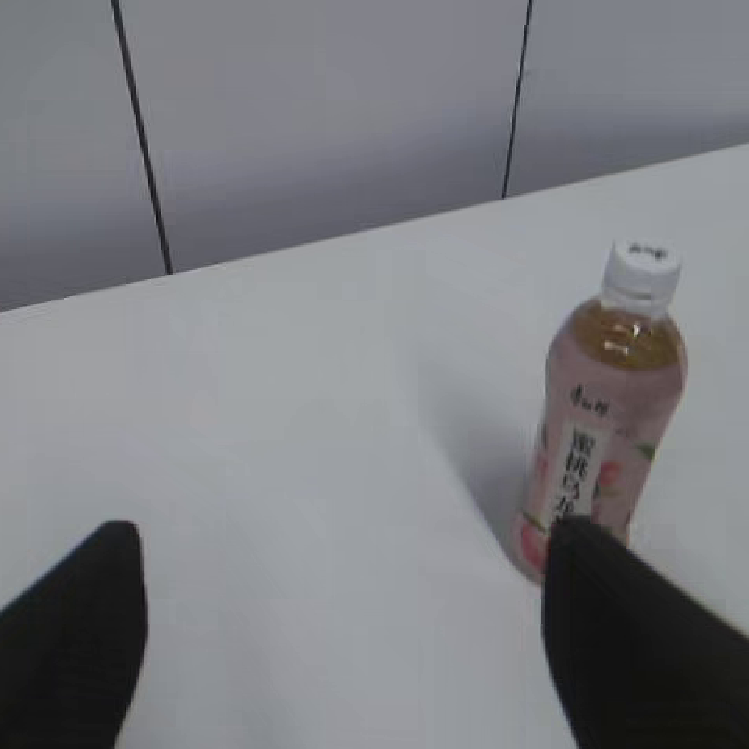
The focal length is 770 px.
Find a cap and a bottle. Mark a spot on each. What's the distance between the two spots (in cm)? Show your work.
Cap: at (643, 269), depth ≈ 32.8 cm
Bottle: at (615, 370), depth ≈ 34.7 cm
Gap in the image plane ≈ 4.4 cm
Depth gap = 34.7 − 32.8 = 1.9 cm
Straight-line distance = √(gap in the image plane² + depth gap²) = √(4.4² + 1.9²) = 4.8 cm
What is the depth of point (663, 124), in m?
0.88
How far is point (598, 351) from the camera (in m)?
0.35
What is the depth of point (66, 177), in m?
0.72
